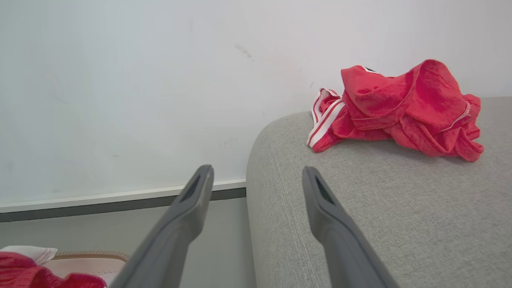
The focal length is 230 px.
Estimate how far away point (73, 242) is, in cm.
59.0
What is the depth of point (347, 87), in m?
0.28
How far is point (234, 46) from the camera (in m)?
0.47
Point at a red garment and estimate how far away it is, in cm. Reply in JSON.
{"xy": [410, 108], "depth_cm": 23.7}
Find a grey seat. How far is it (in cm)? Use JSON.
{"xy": [456, 217], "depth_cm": 19.7}
